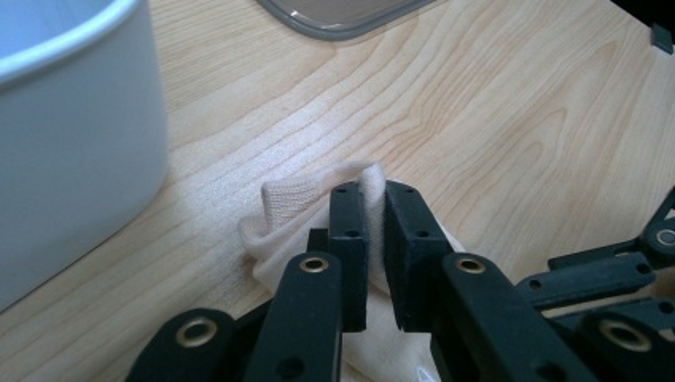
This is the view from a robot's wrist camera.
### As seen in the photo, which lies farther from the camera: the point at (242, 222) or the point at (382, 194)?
The point at (242, 222).

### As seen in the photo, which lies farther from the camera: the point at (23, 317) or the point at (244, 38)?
The point at (244, 38).

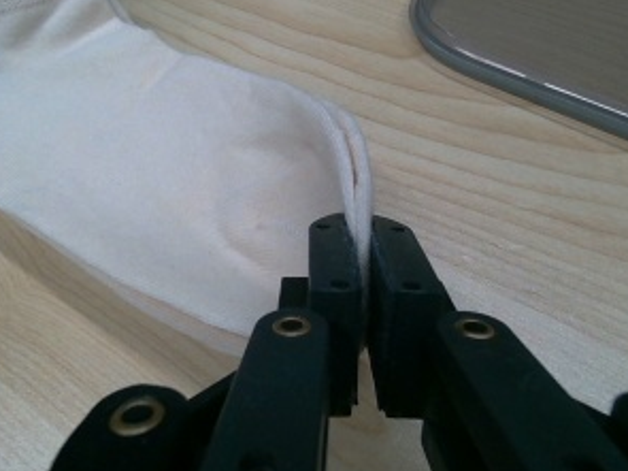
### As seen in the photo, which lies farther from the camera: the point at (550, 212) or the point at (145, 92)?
The point at (145, 92).

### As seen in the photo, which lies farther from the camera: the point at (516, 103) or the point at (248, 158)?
The point at (516, 103).

